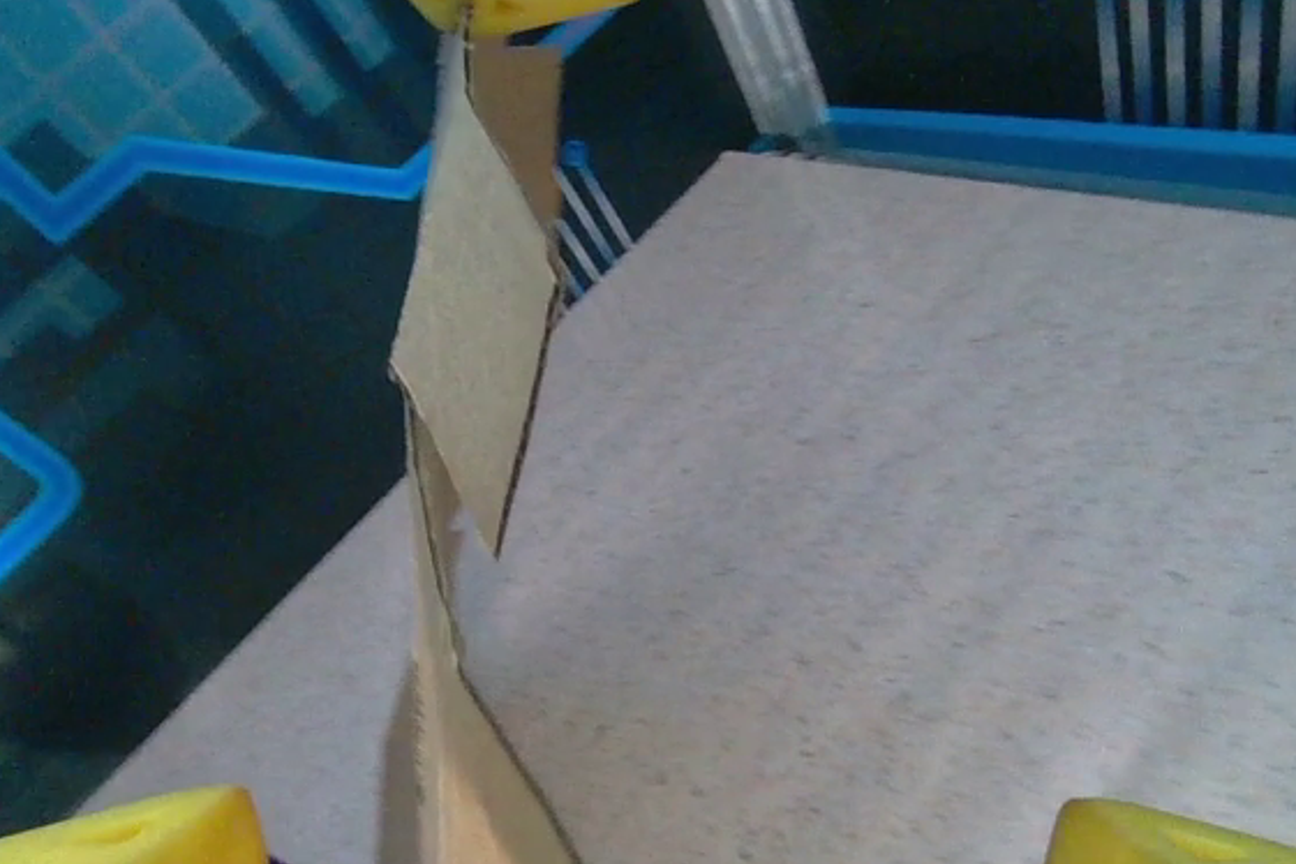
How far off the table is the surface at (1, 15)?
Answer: It's 32.9cm up.
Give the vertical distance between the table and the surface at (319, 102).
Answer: It's 21.4cm up.
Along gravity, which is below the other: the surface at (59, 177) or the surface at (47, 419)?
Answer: The surface at (47, 419) is lower.
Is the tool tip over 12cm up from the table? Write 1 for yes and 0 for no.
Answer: 1
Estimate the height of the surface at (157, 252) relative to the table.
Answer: It's 21.1cm up.
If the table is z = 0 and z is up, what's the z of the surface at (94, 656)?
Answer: Its height is 6.7cm.
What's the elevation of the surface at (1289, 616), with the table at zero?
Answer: Its height is 0.0cm.
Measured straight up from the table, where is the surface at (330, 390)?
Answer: Its height is 8.3cm.
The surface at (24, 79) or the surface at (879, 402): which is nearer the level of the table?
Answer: The surface at (879, 402) is lower.
